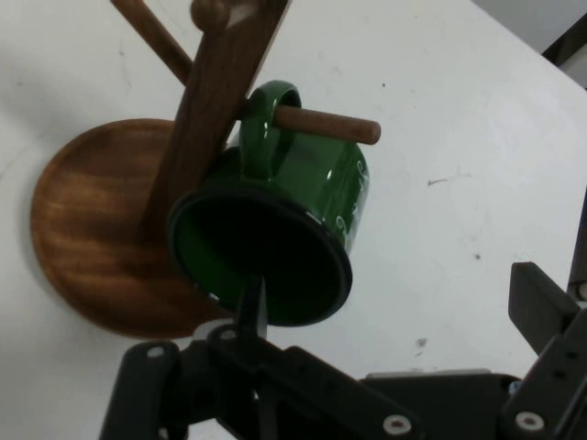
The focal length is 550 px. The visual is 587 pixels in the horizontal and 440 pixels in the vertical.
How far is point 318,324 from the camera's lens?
1.206 feet

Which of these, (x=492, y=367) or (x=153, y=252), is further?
(x=492, y=367)

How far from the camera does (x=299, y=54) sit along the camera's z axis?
474mm

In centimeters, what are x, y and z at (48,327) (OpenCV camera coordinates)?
(-13.1, 5.8, 29.9)

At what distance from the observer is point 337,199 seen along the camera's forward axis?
25.7cm

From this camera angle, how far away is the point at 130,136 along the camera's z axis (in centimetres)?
36.0

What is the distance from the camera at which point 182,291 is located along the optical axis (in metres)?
0.33

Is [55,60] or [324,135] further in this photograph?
[55,60]

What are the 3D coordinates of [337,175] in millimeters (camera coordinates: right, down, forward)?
(21, -21, 263)

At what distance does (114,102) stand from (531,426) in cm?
34.7

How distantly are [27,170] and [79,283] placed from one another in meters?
0.08

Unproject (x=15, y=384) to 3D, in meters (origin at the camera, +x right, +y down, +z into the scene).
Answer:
(-0.139, 0.083, 0.281)

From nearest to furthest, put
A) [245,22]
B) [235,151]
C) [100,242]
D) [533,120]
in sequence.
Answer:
[245,22], [235,151], [100,242], [533,120]

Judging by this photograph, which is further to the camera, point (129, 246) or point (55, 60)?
point (55, 60)

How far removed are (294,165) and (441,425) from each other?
0.17m

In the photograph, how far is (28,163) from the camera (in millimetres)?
335

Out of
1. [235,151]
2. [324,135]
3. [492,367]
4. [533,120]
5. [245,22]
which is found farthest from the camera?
[533,120]

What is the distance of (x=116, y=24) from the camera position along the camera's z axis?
0.41m

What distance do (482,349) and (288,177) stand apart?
0.25 metres

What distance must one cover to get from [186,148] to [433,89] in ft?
1.08

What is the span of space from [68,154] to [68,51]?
88 millimetres

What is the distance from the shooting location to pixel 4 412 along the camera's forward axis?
0.27m

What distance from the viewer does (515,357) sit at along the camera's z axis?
0.42m
